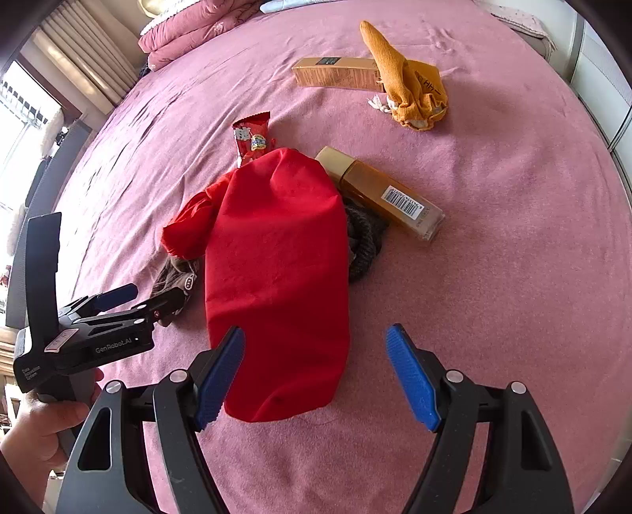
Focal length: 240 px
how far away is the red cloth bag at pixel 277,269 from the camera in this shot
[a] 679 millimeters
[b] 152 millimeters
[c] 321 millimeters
b
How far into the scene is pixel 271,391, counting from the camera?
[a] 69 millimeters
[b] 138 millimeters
b
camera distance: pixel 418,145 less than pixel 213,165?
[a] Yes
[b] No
a
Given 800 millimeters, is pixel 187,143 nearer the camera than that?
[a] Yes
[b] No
a
